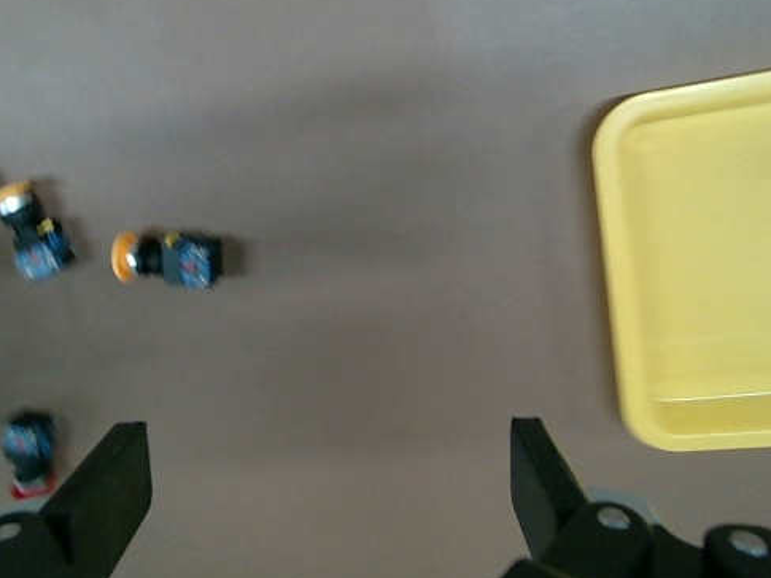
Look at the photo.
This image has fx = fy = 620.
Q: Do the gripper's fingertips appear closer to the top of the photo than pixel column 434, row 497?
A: Yes.
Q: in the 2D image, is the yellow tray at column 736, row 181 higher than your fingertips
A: Yes.
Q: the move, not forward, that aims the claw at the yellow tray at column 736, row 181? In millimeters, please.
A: 262 mm right; 48 mm up.
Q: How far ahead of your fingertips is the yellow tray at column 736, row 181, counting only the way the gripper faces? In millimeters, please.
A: 257 mm.
